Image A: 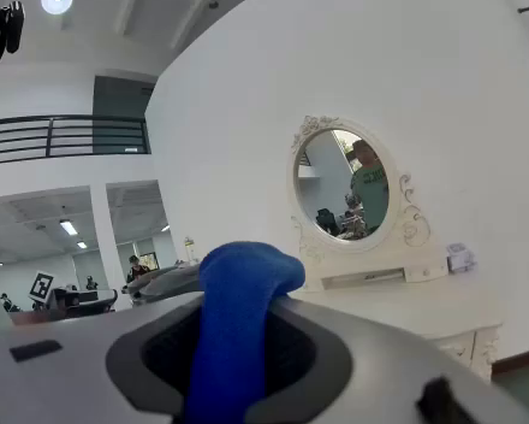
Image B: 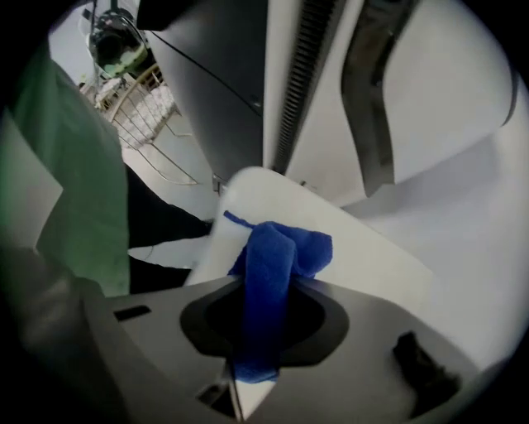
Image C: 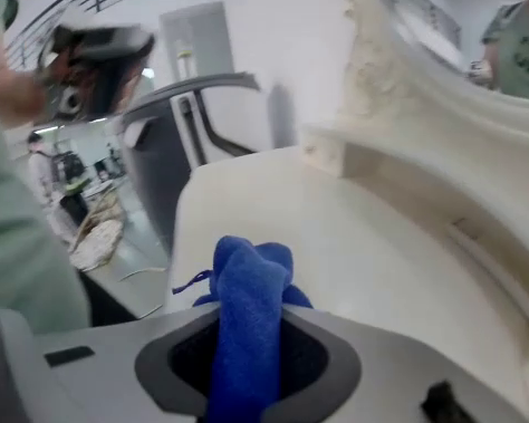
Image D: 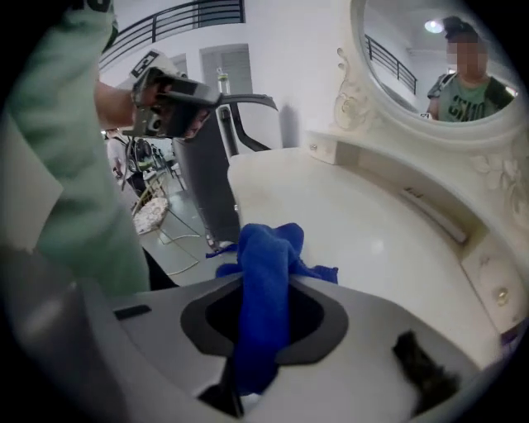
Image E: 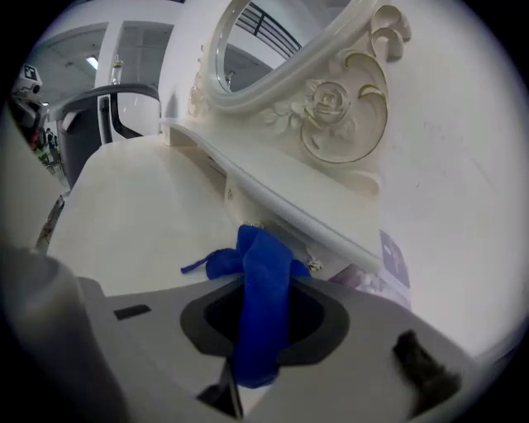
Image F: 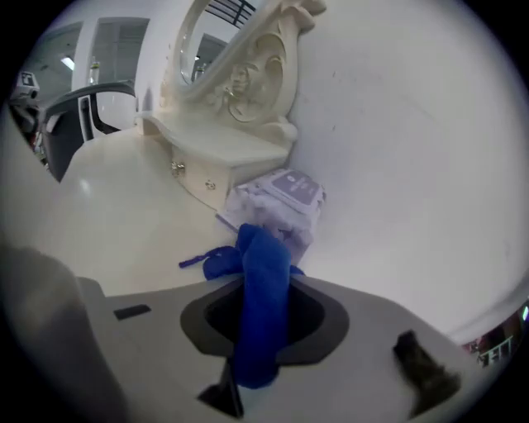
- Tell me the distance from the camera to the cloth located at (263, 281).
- Maybe 7.8 centimetres.
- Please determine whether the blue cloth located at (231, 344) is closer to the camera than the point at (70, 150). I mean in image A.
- yes
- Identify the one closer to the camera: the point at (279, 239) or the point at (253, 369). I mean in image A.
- It's the point at (253, 369).
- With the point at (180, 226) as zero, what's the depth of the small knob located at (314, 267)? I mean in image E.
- That's about -4.8 centimetres.
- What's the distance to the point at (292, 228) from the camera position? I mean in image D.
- The point at (292, 228) sits about 12.5 centimetres away.
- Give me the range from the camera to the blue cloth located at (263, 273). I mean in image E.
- 8.2 centimetres, roughly.
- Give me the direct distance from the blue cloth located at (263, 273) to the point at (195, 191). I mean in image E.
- Approximately 20.2 centimetres.
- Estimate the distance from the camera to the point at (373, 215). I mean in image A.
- About 84.5 centimetres.
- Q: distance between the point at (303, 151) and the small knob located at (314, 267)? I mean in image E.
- Around 17.2 centimetres.
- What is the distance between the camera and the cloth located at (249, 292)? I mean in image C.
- Depth: 8.5 centimetres.
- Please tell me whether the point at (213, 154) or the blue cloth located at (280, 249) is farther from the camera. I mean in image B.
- The point at (213, 154) is deeper.
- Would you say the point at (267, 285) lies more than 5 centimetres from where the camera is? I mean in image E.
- yes
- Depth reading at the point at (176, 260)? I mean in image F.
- Close to 11.6 centimetres.
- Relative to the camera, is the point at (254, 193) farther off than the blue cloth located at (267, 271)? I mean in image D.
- yes
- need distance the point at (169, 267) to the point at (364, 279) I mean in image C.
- Approximately 139.9 centimetres.
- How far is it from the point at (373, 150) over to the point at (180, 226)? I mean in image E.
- Around 27.5 centimetres.
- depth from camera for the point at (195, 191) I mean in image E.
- 21.4 centimetres from the camera.
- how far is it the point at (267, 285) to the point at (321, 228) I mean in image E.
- approx 5.3 centimetres
